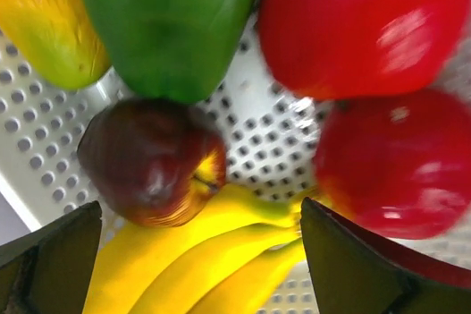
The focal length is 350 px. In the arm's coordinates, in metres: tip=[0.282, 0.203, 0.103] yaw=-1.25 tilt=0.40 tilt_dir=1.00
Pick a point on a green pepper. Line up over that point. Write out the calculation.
Green pepper: pixel (168, 9)
Going straight down, the gripper lands at: (238, 119)
Error right in the picture ≈ -0.016 m
Error up in the picture ≈ 0.075 m
Picture right, in the arm's axes = (cos(yaw), sin(yaw)) = (cos(-1.25), sin(-1.25)) = (0.315, -0.949)
Picture up, in the arm's axes = (-sin(yaw), cos(yaw)) = (0.949, 0.315)
Move = error right × picture right + error up × picture up = -0.016 × (0.315, -0.949) + 0.075 × (0.949, 0.315) = (0.066, 0.039) m
Target = tip + move = (0.282, 0.203) + (0.066, 0.039) = (0.348, 0.242) m
Length of the move = √(0.066² + 0.039²) = 0.077 m
Lined up before moving (within 0.02 m)? 0.077 ≥ 0.02, so no
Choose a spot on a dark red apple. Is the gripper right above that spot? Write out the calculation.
Dark red apple: pixel (152, 153)
Going straight down, the gripper lands at: (238, 119)
Error right in the picture ≈ -0.031 m
Error up in the picture ≈ 0.007 m (measured in the arm's xy plane; from this camera angle, the point appears below the landing spot)
Picture right, in the arm's axes = (cos(yaw), sin(yaw)) = (cos(-1.25), sin(-1.25)) = (0.315, -0.949)
Picture up, in the arm's axes = (-sin(yaw), cos(yaw)) = (0.949, 0.315)
Move = error right × picture right + error up × picture up = -0.031 × (0.315, -0.949) + 0.007 × (0.949, 0.315) = (-0.003, 0.032) m
Target = tip + move = (0.282, 0.203) + (-0.003, 0.032) = (0.279, 0.235) m
Length of the move = √((-0.003)² + 0.032²) = 0.032 m
Lined up (within 0.02 m)? 0.032 ≥ 0.02, so no
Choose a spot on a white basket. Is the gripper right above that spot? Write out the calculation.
White basket: pixel (21, 126)
Going straight down, the gripper lands at: (238, 119)
Error right in the picture ≈ -0.110 m
Error up in the picture ≈ 0.010 m
Picture right, in the arm's axes = (cos(yaw), sin(yaw)) = (cos(-1.25), sin(-1.25)) = (0.315, -0.949)
Picture up, in the arm's axes = (-sin(yaw), cos(yaw)) = (0.949, 0.315)
Move = error right × picture right + error up × picture up = -0.110 × (0.315, -0.949) + 0.010 × (0.949, 0.315) = (-0.025, 0.108) m
Target = tip + move = (0.282, 0.203) + (-0.025, 0.108) = (0.257, 0.311) m
Length of the move = √((-0.025)² + 0.108²) = 0.111 m
Lined up (within 0.02 m)? 0.111 ≥ 0.02, so no
